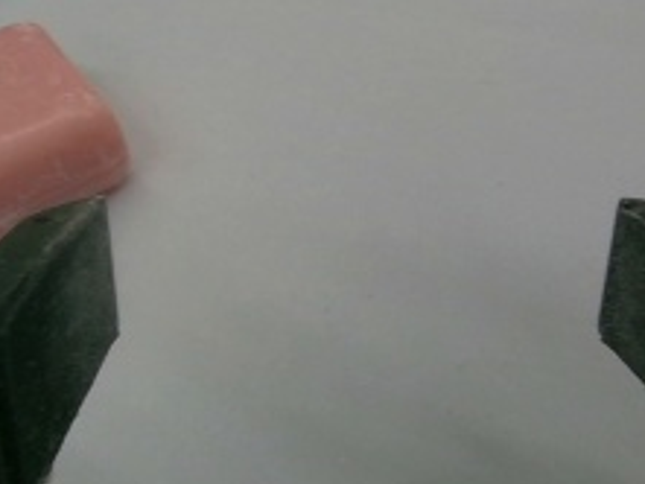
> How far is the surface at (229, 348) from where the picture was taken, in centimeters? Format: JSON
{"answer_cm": 14.6}
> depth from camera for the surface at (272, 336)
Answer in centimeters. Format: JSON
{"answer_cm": 14.6}
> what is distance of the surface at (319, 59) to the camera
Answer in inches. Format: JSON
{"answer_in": 8.7}
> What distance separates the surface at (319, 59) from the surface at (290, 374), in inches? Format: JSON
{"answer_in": 4.9}
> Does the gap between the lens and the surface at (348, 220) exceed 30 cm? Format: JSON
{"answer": false}
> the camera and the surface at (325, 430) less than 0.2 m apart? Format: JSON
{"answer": true}
